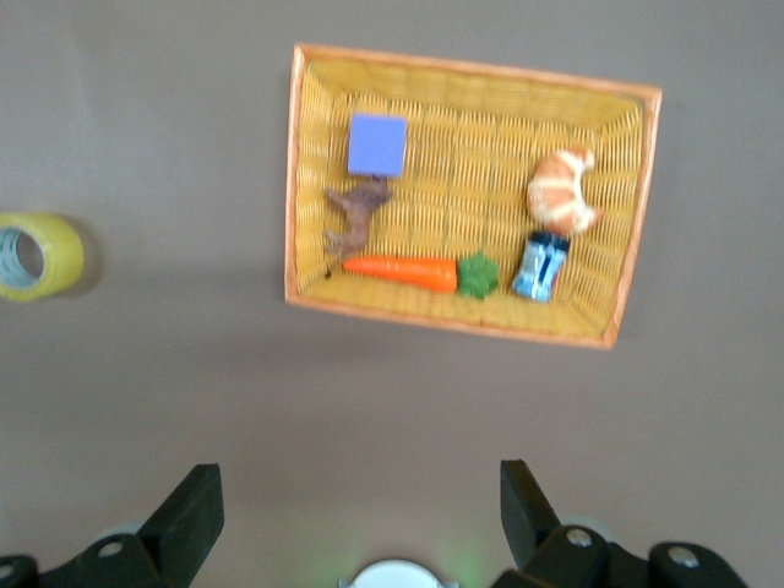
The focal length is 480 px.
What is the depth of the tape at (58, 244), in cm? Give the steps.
Actual size ~ 10.4 cm
Edge pixels: (42, 213), (42, 297)
Size in pixels = 297 - 213 = 84 px
Distance from the camera = focal length * actual size / size in pixels = 480 * 10.4 / 84 = 59.4 cm
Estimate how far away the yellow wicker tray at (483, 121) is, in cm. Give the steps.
Actual size ~ 39.0 cm
Edge pixels: (288, 175), (642, 219)
Size in pixels = sqrt((642 - 288)**2 + (219 - 175)**2) = 357 px
Distance from the camera = focal length * actual size / size in pixels = 480 * 39.0 / 357 = 52.4 cm
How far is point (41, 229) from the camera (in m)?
0.570
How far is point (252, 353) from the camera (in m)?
0.627
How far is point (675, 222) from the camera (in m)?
0.563
